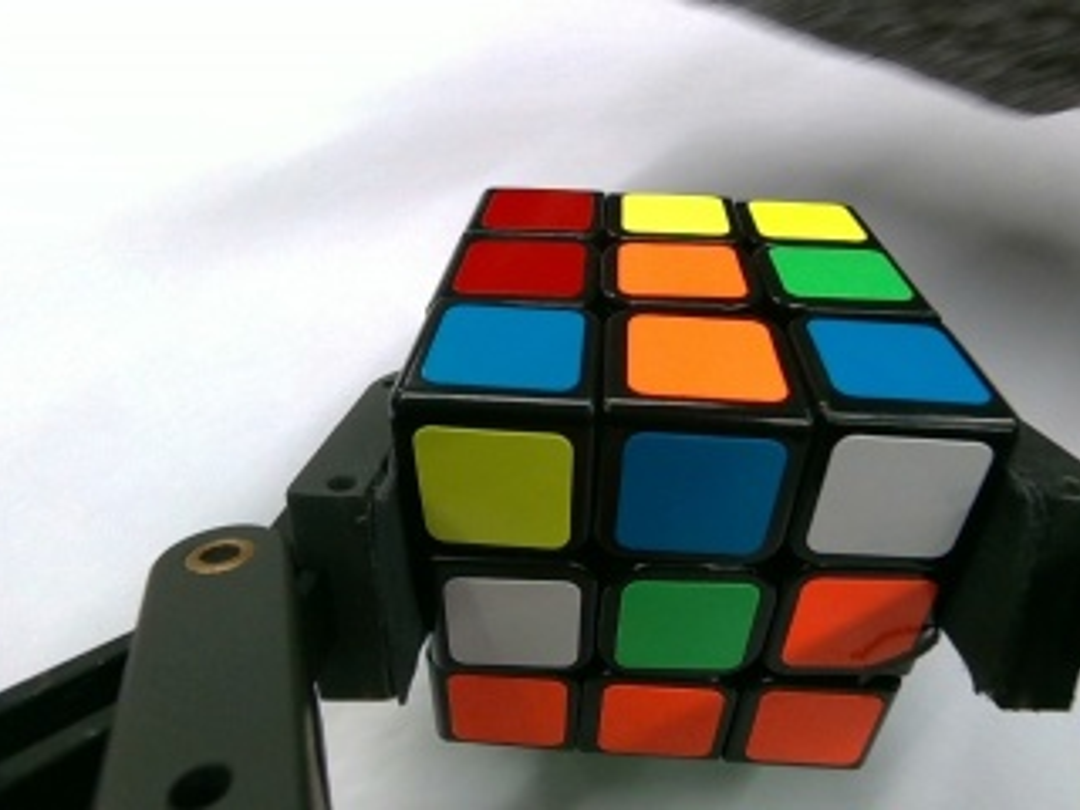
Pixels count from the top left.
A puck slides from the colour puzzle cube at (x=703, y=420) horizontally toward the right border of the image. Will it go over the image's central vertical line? no
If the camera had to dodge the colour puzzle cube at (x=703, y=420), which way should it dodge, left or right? left
